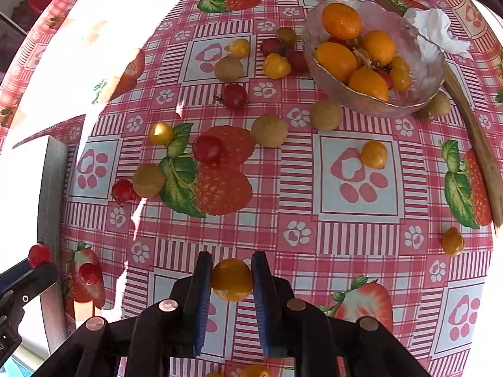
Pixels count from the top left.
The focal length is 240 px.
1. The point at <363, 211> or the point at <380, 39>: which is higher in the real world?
The point at <380, 39>
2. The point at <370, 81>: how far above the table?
3.3 cm
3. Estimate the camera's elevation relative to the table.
17.8 cm
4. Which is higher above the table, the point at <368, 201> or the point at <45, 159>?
The point at <45, 159>
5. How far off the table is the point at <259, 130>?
1.7 cm
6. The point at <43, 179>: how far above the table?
3.4 cm
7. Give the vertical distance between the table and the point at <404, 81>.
1.8 cm
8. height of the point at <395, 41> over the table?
2.5 cm
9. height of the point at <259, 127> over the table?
1.8 cm
